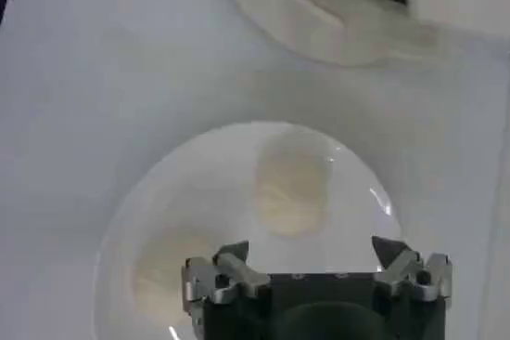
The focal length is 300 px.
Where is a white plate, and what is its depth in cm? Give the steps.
Pixel: (187, 212)
Edges: (96, 274), (370, 171)
Size in pixels = √((370 − 96)² + (274 − 171)²) = 293 px
Physical size ≈ 27.8 cm
Distance from the camera = focal length × physical size / size in pixels = 300 × 27.8 / 293 = 28.5 cm
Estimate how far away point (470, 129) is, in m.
0.418
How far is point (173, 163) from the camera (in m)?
0.273
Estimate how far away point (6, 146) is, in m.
0.250
